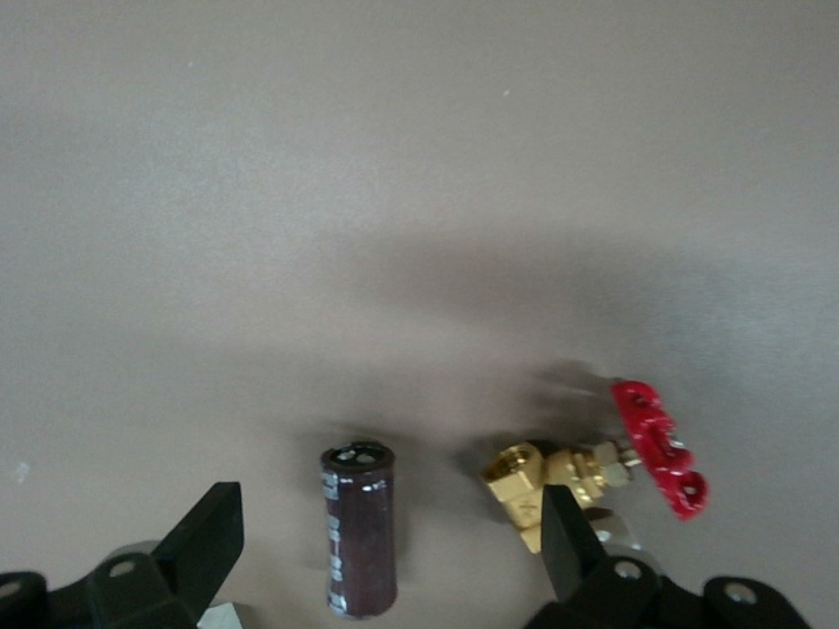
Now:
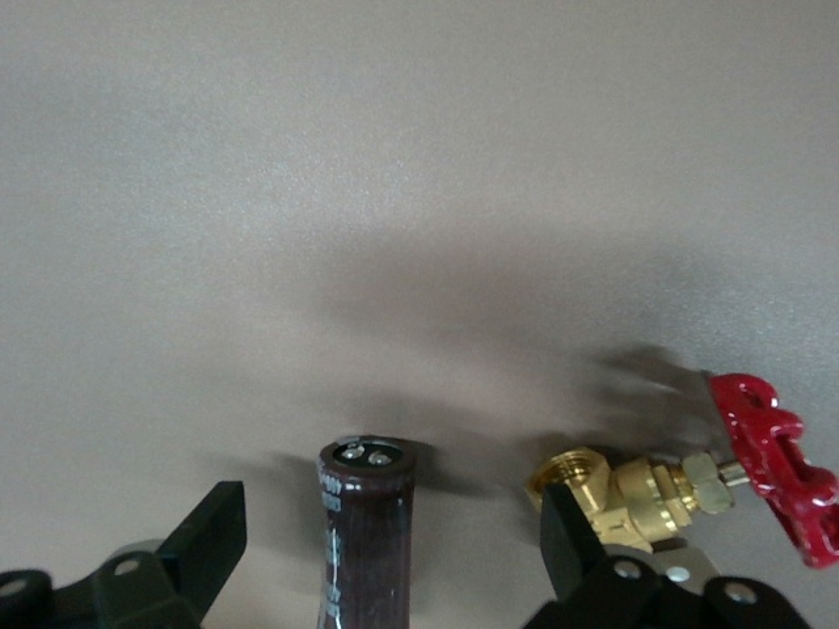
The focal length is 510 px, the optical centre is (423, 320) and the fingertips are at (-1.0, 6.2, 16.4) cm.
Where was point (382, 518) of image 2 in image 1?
[370, 503]
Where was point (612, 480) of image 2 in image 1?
[543, 466]
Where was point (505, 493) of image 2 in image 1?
[467, 480]
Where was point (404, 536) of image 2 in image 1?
[388, 517]
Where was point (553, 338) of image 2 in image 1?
[501, 357]
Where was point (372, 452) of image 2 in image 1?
[360, 454]
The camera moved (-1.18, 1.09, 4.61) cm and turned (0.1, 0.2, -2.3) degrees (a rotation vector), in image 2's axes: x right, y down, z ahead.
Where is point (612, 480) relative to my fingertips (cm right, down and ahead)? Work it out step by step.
Match in image 1: (543, 466)
Lens distortion: small
Without the rotation = (543, 466) rotated by (-0.1, -0.2, 2.3) degrees = (535, 472)
Shift in x = 535 − 612 = -77 px
Pixels from centre = 535 − 423 = 112 px
Depth = (focal length × move right − pixels from centre × move ahead) / shift = (510 × (-1.18) − 112 × 4.61) / (-77) = (-601.8 − 516.32) / (-77) = -1118.12 / (-77) = 14.5 cm
Right of the camera = (x − centre x) × depth / focal length = (612 − 423) × 14.5 / 510 = 5.4 cm
Down from the camera = (y − centre y) × depth / focal length = (480 − 320) × 14.5 / 510 = 4.5 cm
Offset = (right, down, depth) − fingertips = (5.4, 4.5, 14.5) − (-1.0, 6.2, 16.4) = (6.4, -1.7, -1.9) cm
Is that point where the fingertips would close? no
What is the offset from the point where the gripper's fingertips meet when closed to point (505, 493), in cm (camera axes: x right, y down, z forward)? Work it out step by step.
Match in image 1: (467, 480)
Lens distortion: small
Without the rotation = (467, 480) rotated by (-0.1, -0.2, 2.3) degrees = (459, 483)
Shift in x = 459 − 505 = -46 px
Pixels from centre = 459 − 423 = 36 px
Depth = (focal length × move right − pixels from centre × move ahead) / shift = (510 × (-1.18) − 36 × 4.61) / (-46) = (-601.8 − 165.96) / (-46) = -767.76 / (-46) = 16.7 cm
Right of the camera = (x − centre x) × depth / focal length = (505 − 423) × 16.7 / 510 = 2.7 cm
Down from the camera = (y − centre y) × depth / focal length = (493 − 320) × 16.7 / 510 = 5.7 cm
Offset = (right, down, depth) − fingertips = (2.7, 5.7, 16.7) − (-1.0, 6.2, 16.4) = (3.7, -0.5, 0.3) cm
Is that point where the fingertips would close? maybe
